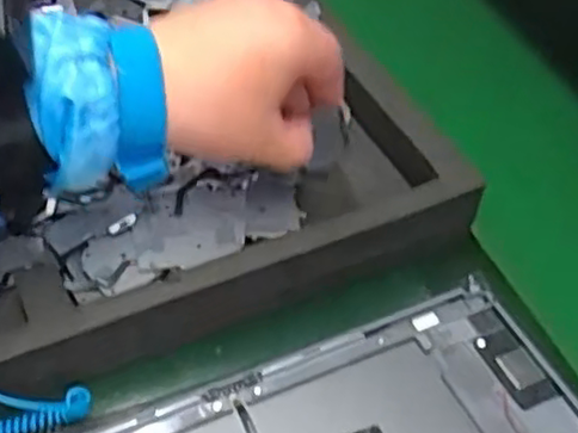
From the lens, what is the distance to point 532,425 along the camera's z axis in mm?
334

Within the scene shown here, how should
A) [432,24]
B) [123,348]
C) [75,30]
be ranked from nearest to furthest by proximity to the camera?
[75,30] < [123,348] < [432,24]

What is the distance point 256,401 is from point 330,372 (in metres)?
0.035

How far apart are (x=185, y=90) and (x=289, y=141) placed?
0.052 m

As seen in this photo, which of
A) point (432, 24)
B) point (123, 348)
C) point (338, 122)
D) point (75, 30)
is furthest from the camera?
point (432, 24)

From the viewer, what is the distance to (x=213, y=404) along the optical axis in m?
0.331

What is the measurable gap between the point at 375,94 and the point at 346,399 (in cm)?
15.8

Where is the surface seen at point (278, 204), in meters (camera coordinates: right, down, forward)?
(-0.006, -0.006, 0.401)

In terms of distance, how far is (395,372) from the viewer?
0.349m

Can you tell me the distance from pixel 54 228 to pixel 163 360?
0.086 m

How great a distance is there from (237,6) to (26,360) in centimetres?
17.8

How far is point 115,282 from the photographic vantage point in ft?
1.186

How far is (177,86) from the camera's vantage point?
1.110 feet

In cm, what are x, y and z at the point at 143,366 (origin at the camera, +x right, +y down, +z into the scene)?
(-6.7, 7.0, 35.7)

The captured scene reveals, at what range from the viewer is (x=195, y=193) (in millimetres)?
392

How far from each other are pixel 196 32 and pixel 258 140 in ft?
0.175

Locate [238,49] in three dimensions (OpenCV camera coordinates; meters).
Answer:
(-0.022, -0.070, 0.340)

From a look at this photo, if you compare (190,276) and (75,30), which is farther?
(190,276)

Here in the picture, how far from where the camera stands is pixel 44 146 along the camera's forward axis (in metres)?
0.311

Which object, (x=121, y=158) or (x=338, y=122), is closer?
(x=121, y=158)

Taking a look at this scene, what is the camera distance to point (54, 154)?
0.314m

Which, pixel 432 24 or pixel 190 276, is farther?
pixel 432 24

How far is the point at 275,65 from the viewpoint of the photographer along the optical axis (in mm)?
338
